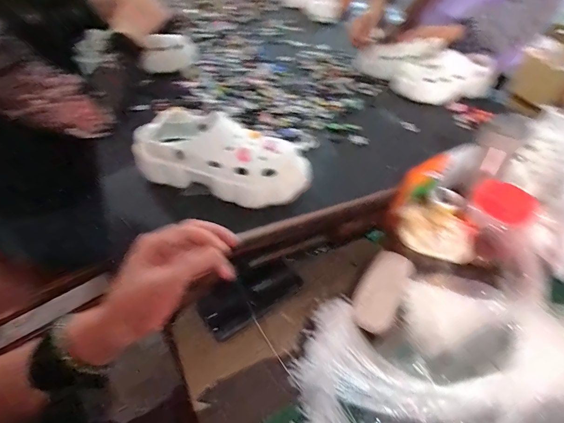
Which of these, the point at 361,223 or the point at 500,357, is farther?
the point at 361,223

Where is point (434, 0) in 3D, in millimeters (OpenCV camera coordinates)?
(465, -646, 1003)

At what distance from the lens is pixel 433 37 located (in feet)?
2.92

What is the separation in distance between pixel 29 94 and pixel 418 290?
0.69 meters

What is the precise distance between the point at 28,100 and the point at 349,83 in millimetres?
709

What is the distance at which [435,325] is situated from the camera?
49.4 centimetres

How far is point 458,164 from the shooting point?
0.62 metres

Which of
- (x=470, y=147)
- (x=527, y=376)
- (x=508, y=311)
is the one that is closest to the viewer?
(x=527, y=376)

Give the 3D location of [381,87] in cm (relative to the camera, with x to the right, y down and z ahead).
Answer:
(27.1, -33.8, 89.9)

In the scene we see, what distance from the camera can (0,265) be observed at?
83.7 centimetres

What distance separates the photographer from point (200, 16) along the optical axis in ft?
4.11

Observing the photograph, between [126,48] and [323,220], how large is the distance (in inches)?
23.31

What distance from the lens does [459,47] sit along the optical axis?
896 mm

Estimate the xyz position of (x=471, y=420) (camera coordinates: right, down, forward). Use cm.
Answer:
(22.9, 25.2, 39.9)

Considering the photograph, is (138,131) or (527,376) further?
(138,131)

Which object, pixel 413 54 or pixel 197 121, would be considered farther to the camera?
pixel 413 54

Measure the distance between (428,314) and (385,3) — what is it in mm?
847

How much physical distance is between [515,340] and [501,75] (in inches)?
28.09

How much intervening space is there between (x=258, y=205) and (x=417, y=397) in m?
0.34

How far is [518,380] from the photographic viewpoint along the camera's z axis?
1.421 feet

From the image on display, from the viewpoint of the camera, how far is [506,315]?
49.4cm

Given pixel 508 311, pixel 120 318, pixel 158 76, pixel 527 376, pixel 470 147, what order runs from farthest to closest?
pixel 158 76 → pixel 470 147 → pixel 508 311 → pixel 527 376 → pixel 120 318

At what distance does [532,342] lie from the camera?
18.23 inches
